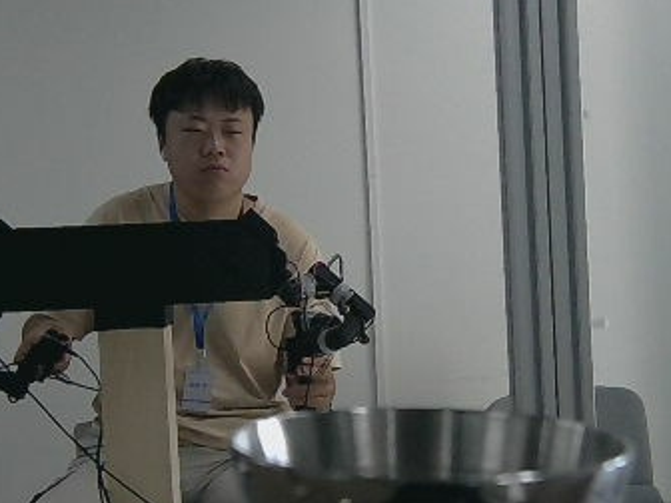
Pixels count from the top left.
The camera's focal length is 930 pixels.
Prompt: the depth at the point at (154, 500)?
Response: About 4.3 ft

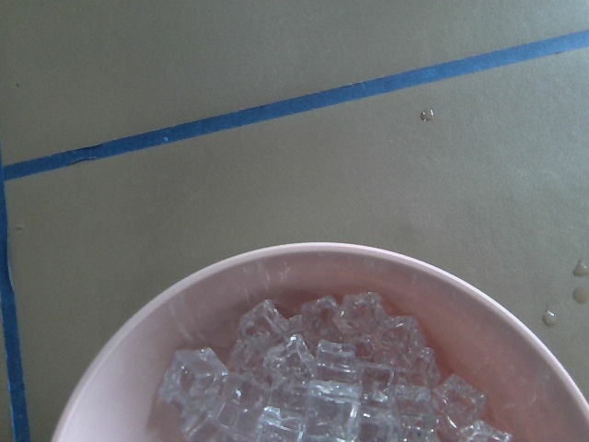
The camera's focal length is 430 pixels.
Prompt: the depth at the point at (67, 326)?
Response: About 0.9 ft

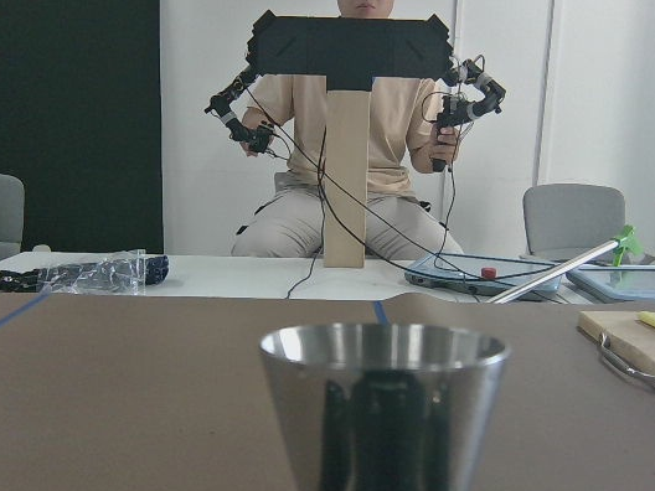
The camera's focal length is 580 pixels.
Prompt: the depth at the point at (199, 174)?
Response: About 8.2 ft

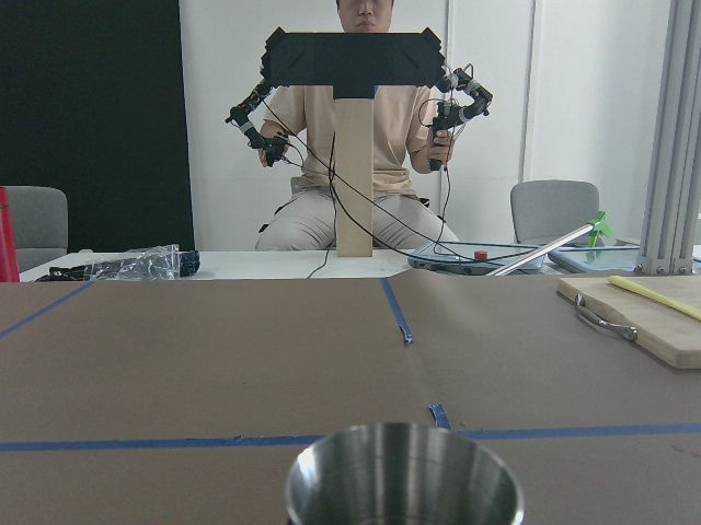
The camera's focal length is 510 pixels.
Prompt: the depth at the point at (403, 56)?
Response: About 4.0 ft

